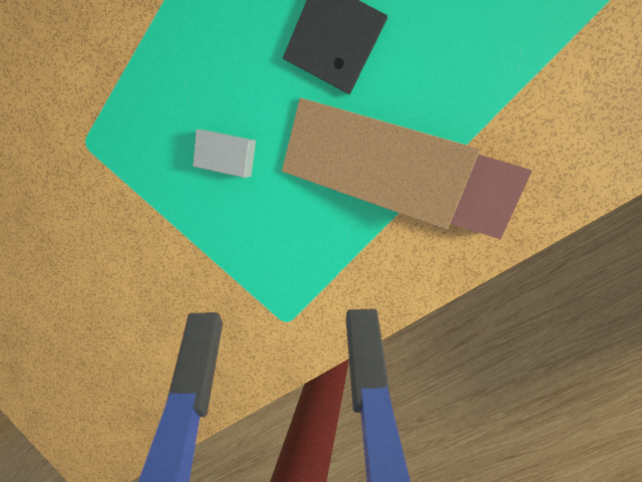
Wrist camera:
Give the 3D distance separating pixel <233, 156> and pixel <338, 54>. 0.138 m
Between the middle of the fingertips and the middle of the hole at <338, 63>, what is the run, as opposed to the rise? 0.122 m
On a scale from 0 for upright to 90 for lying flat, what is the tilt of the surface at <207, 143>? 90°
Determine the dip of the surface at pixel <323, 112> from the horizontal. 11°
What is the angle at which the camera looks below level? 71°
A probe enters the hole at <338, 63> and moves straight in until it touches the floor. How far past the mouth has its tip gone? 0.005 m
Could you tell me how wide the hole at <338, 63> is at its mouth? 0.010 m
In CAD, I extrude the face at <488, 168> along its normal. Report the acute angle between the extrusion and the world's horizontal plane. 90°
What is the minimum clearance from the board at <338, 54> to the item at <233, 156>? 0.081 m
